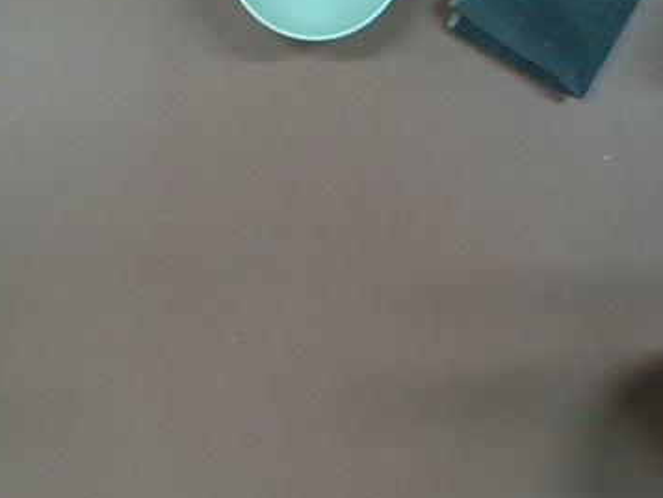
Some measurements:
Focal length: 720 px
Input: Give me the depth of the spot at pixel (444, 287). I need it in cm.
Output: 56.5
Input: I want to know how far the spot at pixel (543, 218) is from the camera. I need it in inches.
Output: 22.1
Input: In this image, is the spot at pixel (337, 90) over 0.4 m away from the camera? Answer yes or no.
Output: Yes.
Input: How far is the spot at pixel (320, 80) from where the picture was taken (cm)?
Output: 53.4
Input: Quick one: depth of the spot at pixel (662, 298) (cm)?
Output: 58.0
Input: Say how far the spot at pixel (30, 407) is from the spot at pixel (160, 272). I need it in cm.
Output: 15.5
